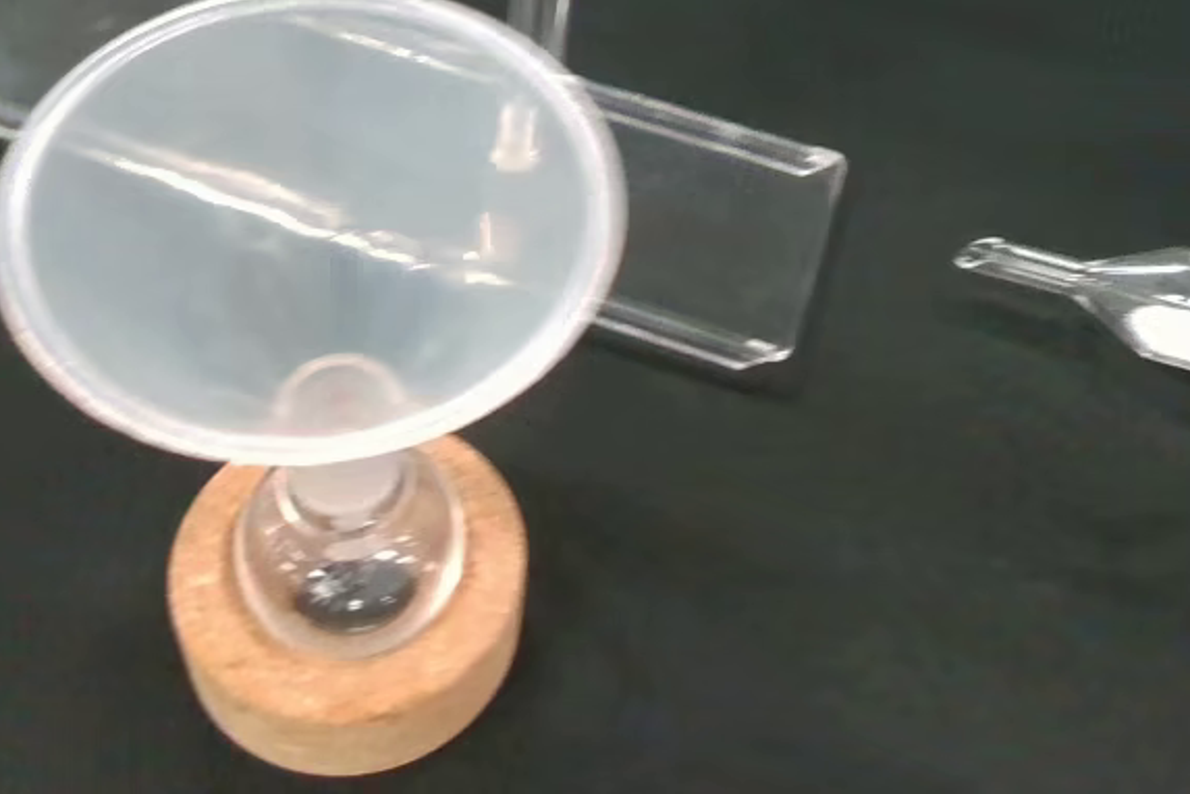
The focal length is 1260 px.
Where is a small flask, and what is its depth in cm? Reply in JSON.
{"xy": [343, 556], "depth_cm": 27.3}
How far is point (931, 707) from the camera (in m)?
0.307
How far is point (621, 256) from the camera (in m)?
0.397
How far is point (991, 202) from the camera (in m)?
0.428
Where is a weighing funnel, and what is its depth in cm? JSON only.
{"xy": [1128, 300], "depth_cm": 39.5}
